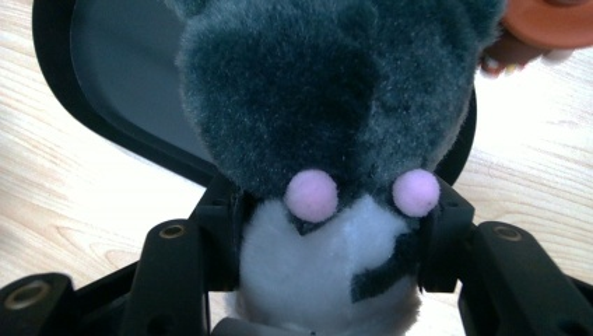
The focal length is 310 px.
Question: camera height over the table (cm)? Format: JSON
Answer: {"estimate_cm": 21.8}

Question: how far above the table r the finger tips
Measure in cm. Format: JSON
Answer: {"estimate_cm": 10.6}

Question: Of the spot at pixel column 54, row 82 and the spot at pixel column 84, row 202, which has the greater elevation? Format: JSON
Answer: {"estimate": "spot at pixel column 54, row 82"}

